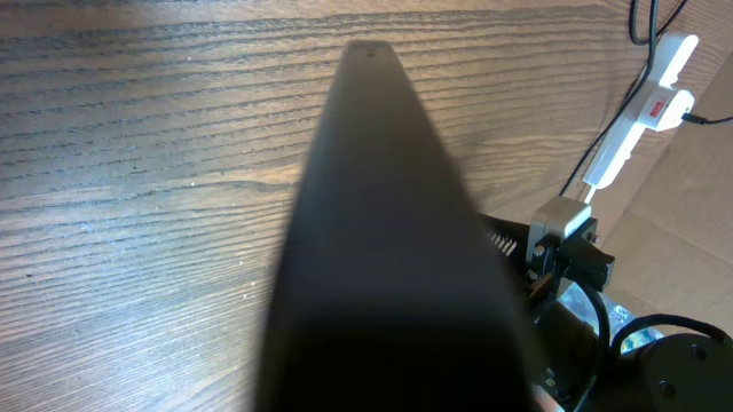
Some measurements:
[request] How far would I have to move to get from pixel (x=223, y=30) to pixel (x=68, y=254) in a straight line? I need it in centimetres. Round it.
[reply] 12 cm
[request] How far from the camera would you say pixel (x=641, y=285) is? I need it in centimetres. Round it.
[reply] 86 cm
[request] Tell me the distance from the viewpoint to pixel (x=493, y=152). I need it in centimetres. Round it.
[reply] 34 cm
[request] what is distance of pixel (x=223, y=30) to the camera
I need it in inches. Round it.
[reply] 6 in
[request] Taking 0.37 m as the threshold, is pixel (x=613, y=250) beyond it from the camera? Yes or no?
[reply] Yes
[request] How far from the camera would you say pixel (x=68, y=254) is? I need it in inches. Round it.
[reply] 6 in
